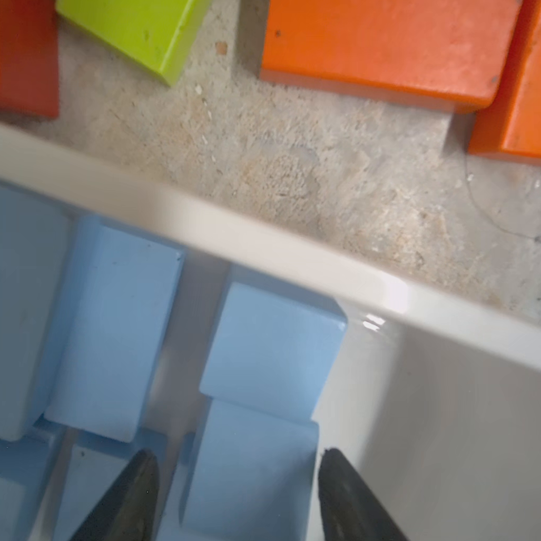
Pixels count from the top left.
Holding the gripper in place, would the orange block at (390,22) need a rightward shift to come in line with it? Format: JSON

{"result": false}

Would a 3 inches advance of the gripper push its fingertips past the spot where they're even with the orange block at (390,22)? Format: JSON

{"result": true}

